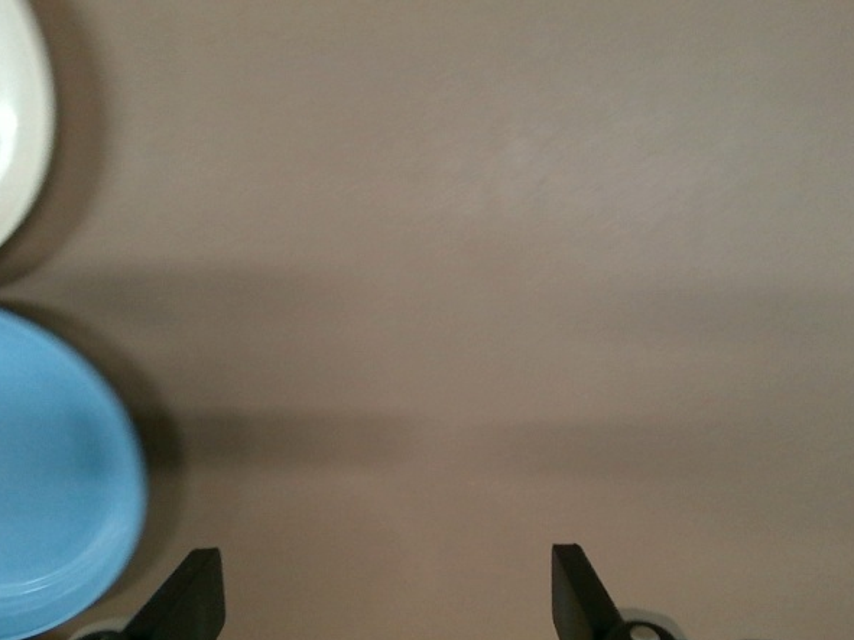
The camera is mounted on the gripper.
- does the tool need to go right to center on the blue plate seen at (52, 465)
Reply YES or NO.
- NO
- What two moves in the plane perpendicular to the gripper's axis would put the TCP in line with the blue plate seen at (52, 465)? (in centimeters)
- Left: 20.0 centimeters / down: 2.4 centimeters.
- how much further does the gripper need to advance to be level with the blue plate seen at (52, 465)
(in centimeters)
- Approx. 15.1 centimeters.
